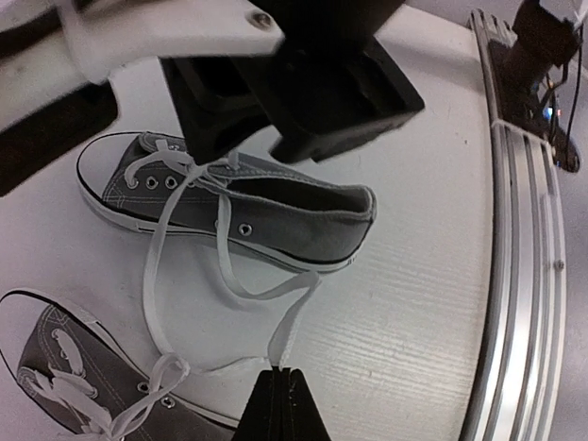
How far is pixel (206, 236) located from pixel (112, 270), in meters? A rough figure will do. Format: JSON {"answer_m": 0.09}
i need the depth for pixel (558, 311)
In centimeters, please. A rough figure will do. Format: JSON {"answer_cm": 23}
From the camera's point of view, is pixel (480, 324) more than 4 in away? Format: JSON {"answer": true}
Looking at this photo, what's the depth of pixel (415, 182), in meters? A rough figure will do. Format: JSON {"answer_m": 0.29}
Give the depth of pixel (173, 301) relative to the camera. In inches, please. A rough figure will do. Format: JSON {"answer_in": 9}
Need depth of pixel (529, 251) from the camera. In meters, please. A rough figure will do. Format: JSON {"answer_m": 0.26}
